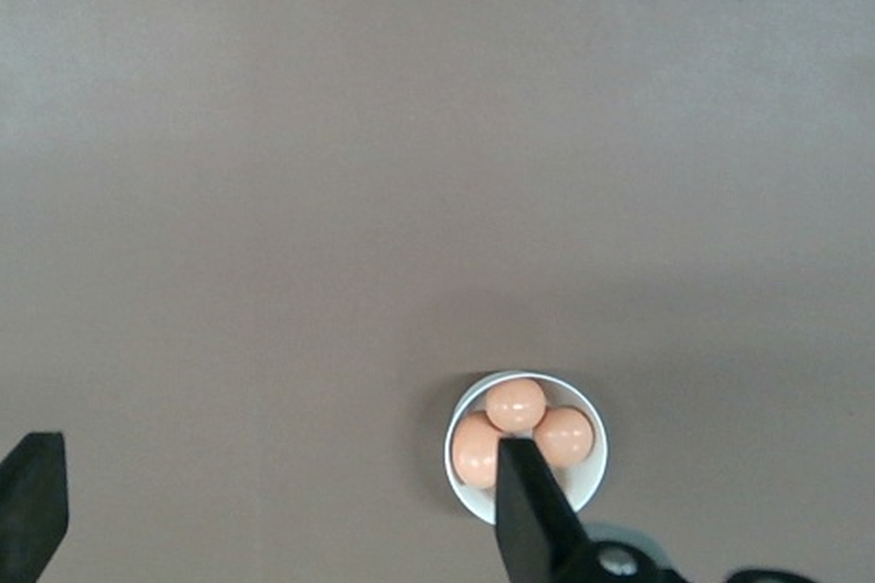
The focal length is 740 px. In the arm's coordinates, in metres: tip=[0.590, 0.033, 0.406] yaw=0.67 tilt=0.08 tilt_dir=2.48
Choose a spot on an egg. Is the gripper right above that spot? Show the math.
Egg: pixel (514, 402)
Spot straight below the gripper: (327, 244)
Offset right in the image ≈ 0.133 m
Offset up in the image ≈ -0.111 m
Image right, in the arm's axes = (cos(yaw), sin(yaw)) = (cos(0.67), sin(0.67)) = (0.784, 0.621)
Image up, in the arm's axes = (-sin(yaw), cos(yaw)) = (-0.621, 0.784)
Move = offset right × image right + offset up × image up = 0.133 × (0.784, 0.621) + (-0.111) × (-0.621, 0.784) = (0.173, -0.004) m
Target = tip + move = (0.590, 0.033) + (0.173, -0.004) = (0.763, 0.029) m
Length of the move = √(0.173² + (-0.004)²) = 0.173 m
Lined up (within 0.02 m)? 0.173 ≥ 0.02, so no
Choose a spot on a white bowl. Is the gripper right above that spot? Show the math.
White bowl: pixel (582, 477)
Spot straight below the gripper: (327, 244)
Offset right in the image ≈ 0.186 m
Offset up in the image ≈ -0.171 m
Image right, in the arm's axes = (cos(yaw), sin(yaw)) = (cos(0.67), sin(0.67)) = (0.784, 0.621)
Image up, in the arm's axes = (-sin(yaw), cos(yaw)) = (-0.621, 0.784)
Move = offset right × image right + offset up × image up = 0.186 × (0.784, 0.621) + (-0.171) × (-0.621, 0.784) = (0.252, -0.019) m
Target = tip + move = (0.590, 0.033) + (0.252, -0.019) = (0.842, 0.014) m
Length of the move = √(0.252² + (-0.019)²) = 0.253 m
Lined up (within 0.02 m)? 0.253 ≥ 0.02, so no
